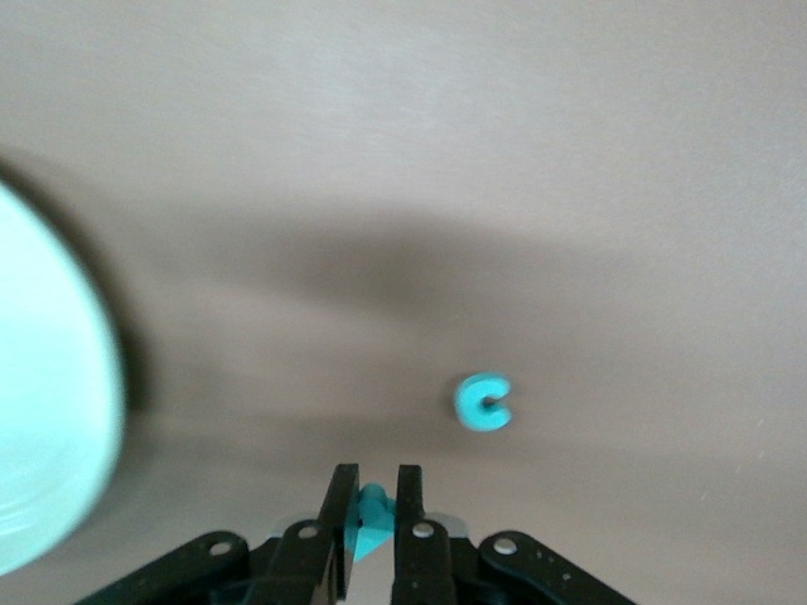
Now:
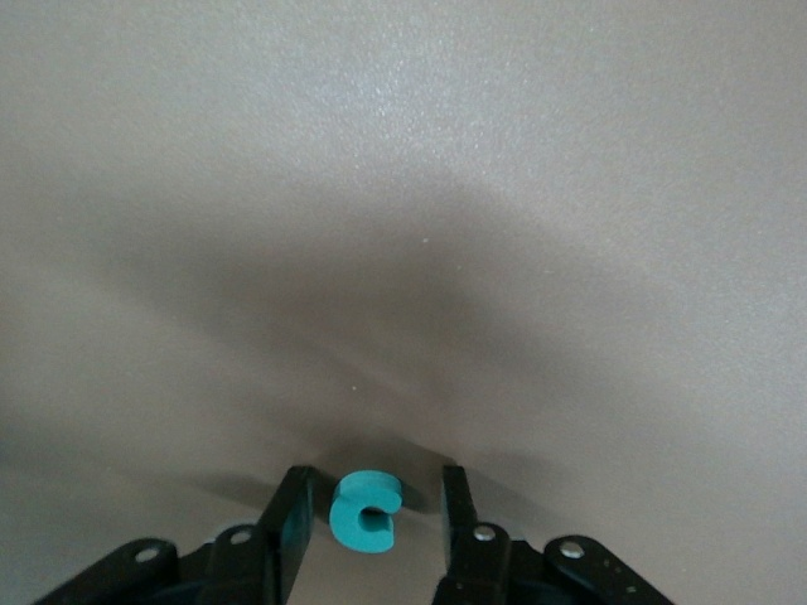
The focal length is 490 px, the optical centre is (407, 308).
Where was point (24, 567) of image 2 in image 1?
[268, 494]
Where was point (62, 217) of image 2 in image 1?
[243, 251]
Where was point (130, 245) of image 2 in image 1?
[290, 257]
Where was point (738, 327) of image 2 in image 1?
[715, 199]
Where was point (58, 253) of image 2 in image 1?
[246, 276]
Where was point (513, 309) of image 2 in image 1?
[552, 230]
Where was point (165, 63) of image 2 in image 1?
[287, 134]
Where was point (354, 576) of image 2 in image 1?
[489, 449]
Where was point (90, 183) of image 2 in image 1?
[256, 224]
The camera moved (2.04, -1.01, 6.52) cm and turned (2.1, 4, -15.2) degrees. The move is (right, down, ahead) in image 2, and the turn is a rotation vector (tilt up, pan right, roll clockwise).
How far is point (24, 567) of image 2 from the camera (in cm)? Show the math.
Match in image 1: (268, 494)
Lens distortion: small
Without the rotation = (268, 494) rotated by (-2.1, -4, 15.2) degrees = (180, 470)
Disparity in x = 180 - 24 = 156 px
Pixels from centre = 180 - 407 = -227 px
Depth = (focal length × move right - pixels from centre × move ahead) / disparity = (490 × 2.04 - (-227) × 6.52) / 156 = (999.6 - (-1480.04)) / 156 = 2479.64 / 156 = 15.9 cm
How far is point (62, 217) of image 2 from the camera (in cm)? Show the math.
Match in image 1: (243, 251)
Lens distortion: small
Without the rotation = (243, 251) rotated by (-2.1, -4, 15.2) degrees = (224, 221)
Disparity in x = 224 - 62 = 162 px
Pixels from centre = 224 - 407 = -183 px
Depth = (focal length × move right - pixels from centre × move ahead) / disparity = (490 × 2.04 - (-183) × 6.52) / 162 = (999.6 - (-1193.16)) / 162 = 2192.76 / 162 = 13.5 cm
